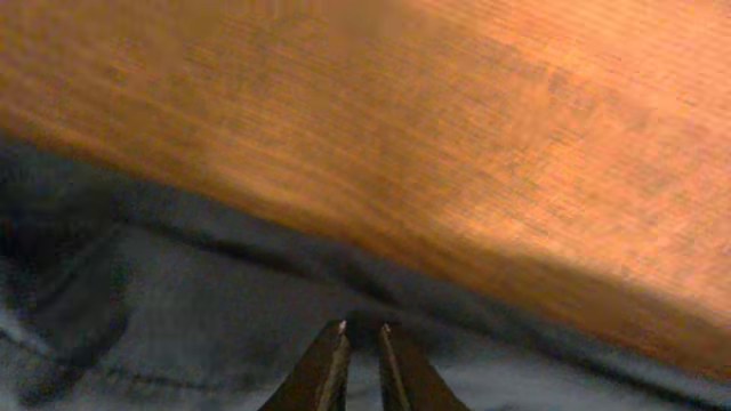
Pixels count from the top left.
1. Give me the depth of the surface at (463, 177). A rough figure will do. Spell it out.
one hundred twenty-seven millimetres
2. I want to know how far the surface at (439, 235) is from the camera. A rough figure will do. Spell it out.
one hundred twenty-seven millimetres
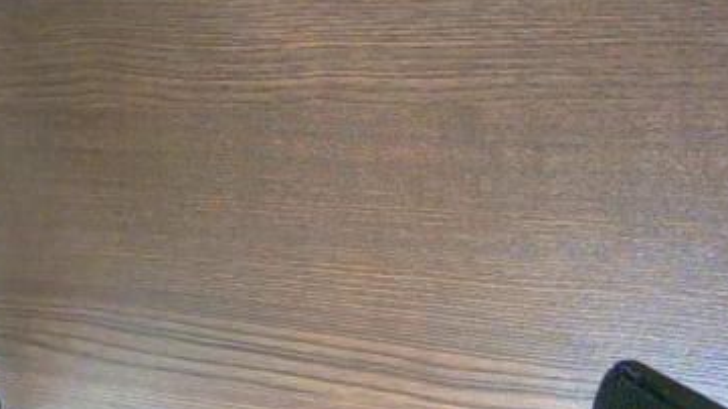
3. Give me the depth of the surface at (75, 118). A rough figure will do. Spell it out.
four hundred twelve millimetres
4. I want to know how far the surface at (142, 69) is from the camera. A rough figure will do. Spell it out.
four hundred four millimetres
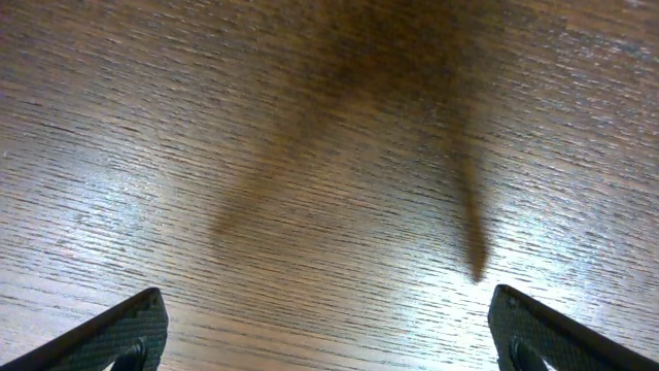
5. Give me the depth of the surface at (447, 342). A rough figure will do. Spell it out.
one hundred nineteen millimetres
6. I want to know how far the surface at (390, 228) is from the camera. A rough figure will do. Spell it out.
ninety-nine millimetres
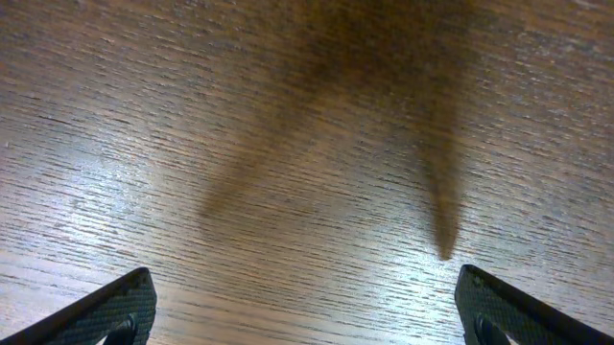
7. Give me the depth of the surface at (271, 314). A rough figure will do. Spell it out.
one hundred twenty-five millimetres
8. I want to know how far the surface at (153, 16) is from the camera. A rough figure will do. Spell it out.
seventy-eight millimetres
